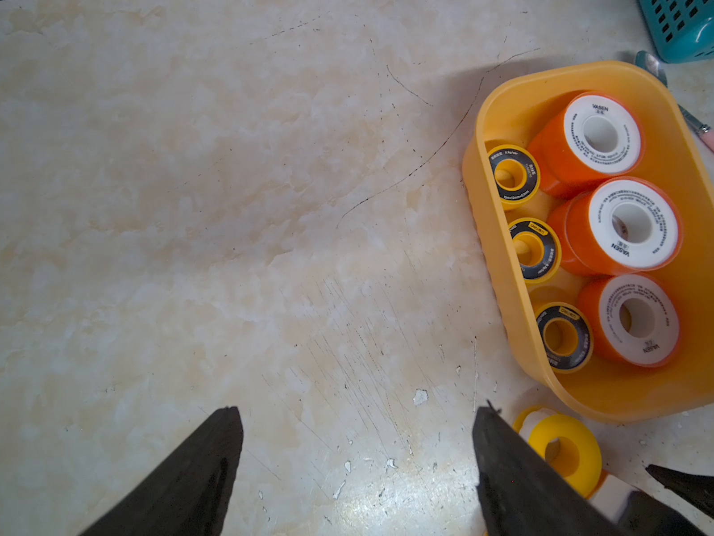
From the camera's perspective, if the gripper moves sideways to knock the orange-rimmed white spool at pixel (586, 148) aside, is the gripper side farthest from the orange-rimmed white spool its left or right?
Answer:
Left.
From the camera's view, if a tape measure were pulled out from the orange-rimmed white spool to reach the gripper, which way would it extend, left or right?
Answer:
Left.
